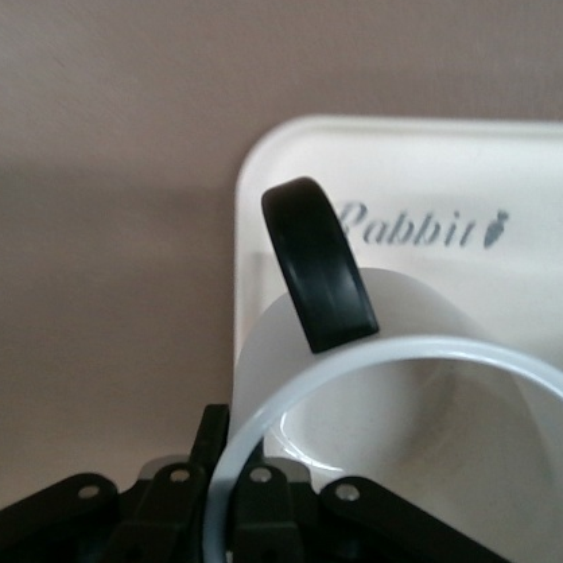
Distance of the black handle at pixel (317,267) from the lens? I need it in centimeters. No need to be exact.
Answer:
Roughly 10 centimeters.
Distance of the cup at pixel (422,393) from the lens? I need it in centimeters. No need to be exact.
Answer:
Roughly 18 centimeters.
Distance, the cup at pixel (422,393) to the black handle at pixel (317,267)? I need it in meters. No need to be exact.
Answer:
Roughly 0.10 meters.
